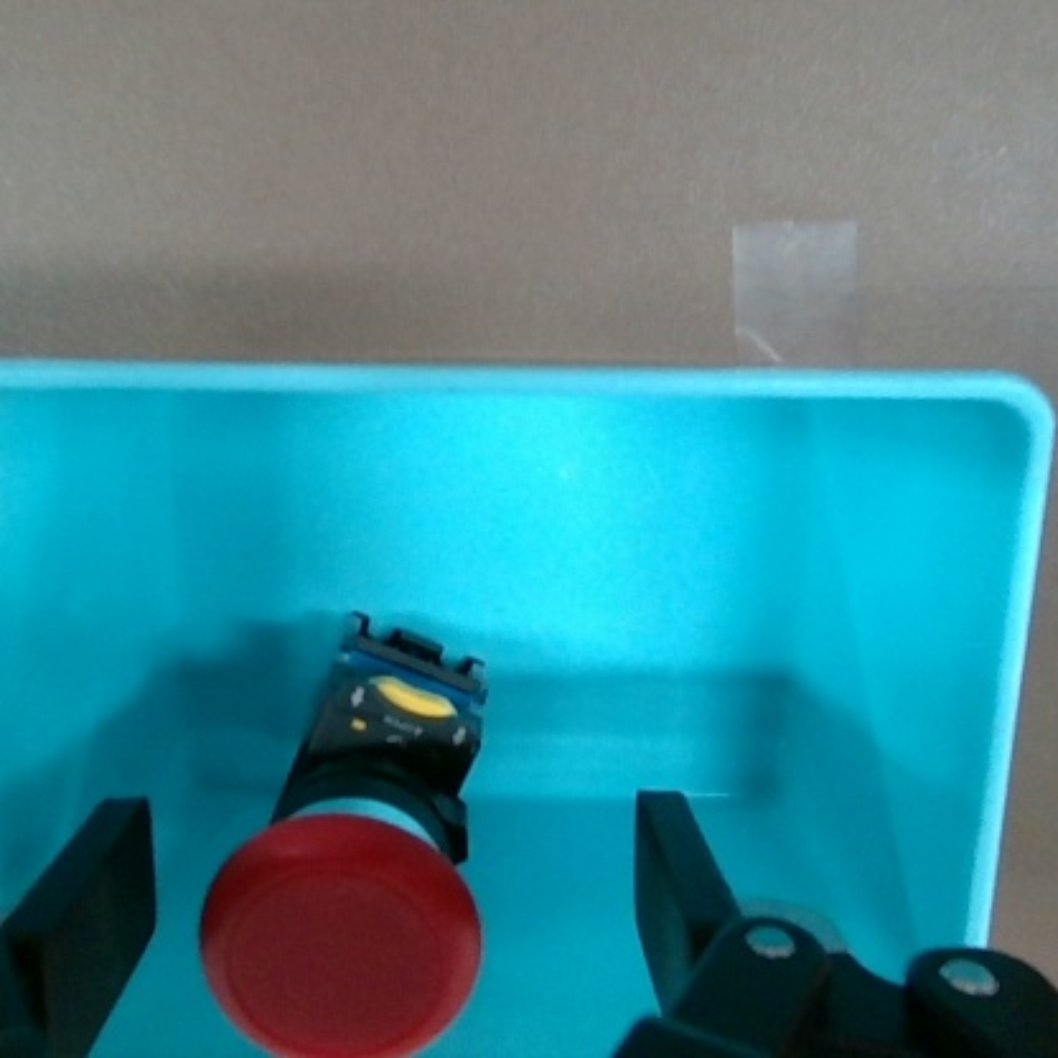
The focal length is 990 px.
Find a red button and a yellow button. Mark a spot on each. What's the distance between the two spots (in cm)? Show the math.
Red button: at (339, 924), depth ≈ 12.6 cm
Yellow button: at (413, 700), depth ≈ 16.4 cm
Difference across the image ≈ 2.1 cm
Depth difference = 16.4 − 12.6 = 3.8 cm
Total distance = √(difference across the image² + depth difference²) = √(2.1² + 3.8²) = 4.3 cm
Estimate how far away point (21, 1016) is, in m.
0.093
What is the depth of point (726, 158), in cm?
18.4
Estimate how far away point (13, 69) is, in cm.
18.3
